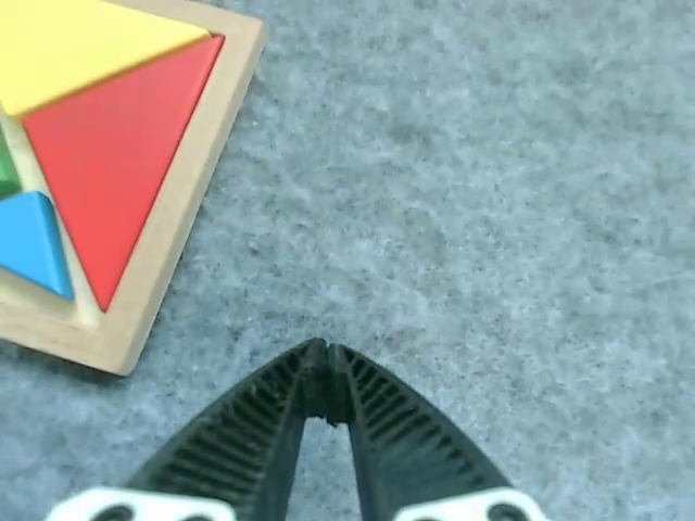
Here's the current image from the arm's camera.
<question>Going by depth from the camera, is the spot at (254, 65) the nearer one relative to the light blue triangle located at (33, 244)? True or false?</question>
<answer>false</answer>
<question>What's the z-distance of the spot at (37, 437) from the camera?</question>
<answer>Roughly 13.8 cm from the viewpoint.</answer>
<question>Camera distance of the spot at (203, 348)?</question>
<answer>Estimated at 14.6 cm.</answer>
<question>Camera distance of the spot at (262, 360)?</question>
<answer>Estimated at 14.6 cm.</answer>
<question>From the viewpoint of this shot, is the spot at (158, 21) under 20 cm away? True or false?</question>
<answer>true</answer>
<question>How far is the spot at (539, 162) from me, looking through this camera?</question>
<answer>16.2 cm, roughly.</answer>
